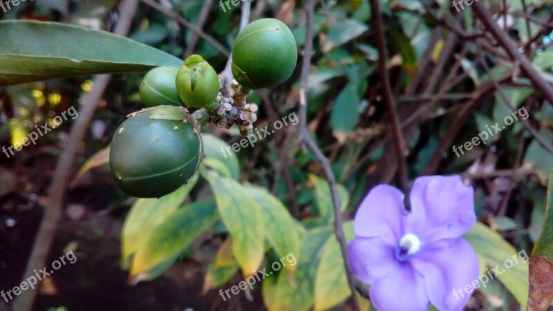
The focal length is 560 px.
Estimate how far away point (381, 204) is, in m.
0.174
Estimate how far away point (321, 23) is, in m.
0.313
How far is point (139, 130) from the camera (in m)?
0.122
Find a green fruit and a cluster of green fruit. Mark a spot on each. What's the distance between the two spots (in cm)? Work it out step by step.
Green fruit: pixel (154, 153), depth ≈ 12.1 cm
Cluster of green fruit: pixel (192, 85), depth ≈ 12.3 cm
Offset in the image plane ≈ 1.7 cm
Depth offset = 12.3 - 12.1 = 0.2 cm
Distance = √(offset in the image plane² + depth offset²) = √(1.7² + 0.2²) = 1.7 cm
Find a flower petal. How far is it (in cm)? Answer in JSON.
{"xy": [441, 207], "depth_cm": 17.6}
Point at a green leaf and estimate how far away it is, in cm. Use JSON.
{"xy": [240, 220], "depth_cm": 21.3}
